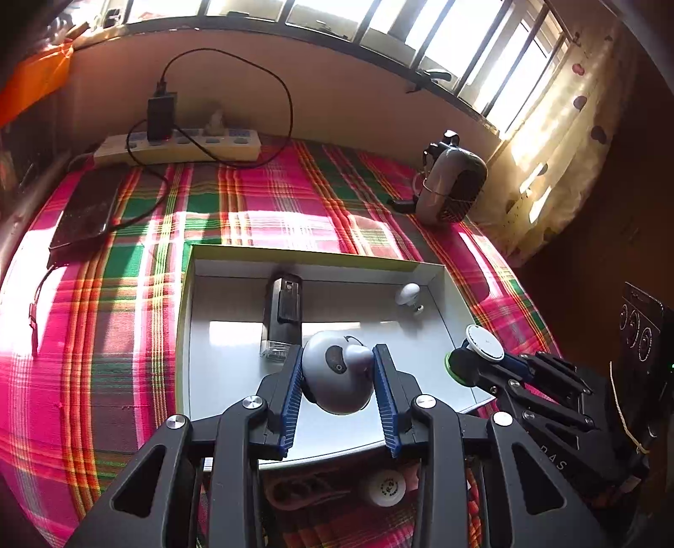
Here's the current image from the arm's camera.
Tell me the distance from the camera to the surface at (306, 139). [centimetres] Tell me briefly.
The depth is 45.5 centimetres.
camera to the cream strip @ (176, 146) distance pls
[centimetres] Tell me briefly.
Roughly 26.2 centimetres.
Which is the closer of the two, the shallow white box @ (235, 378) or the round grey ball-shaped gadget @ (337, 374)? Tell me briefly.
The round grey ball-shaped gadget is in front.
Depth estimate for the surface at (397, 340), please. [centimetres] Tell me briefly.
That's 22.2 centimetres.
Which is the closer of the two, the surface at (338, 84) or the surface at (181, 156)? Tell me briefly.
Closer: the surface at (181, 156)
